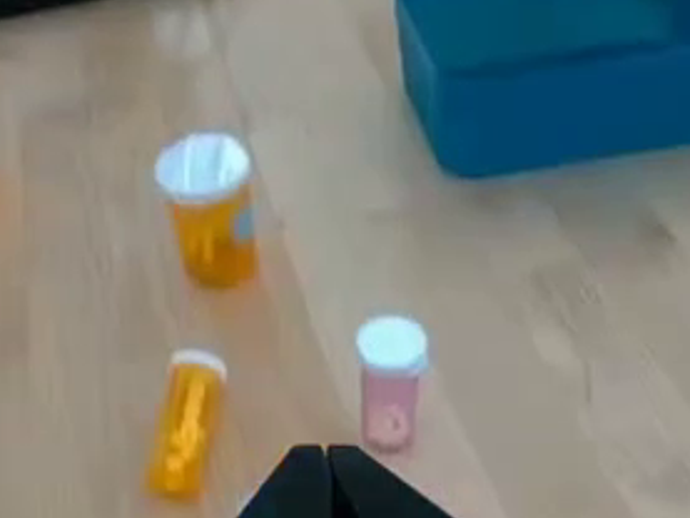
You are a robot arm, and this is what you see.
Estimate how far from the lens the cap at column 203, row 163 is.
37.9cm.
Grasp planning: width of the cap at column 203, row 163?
4.6cm.
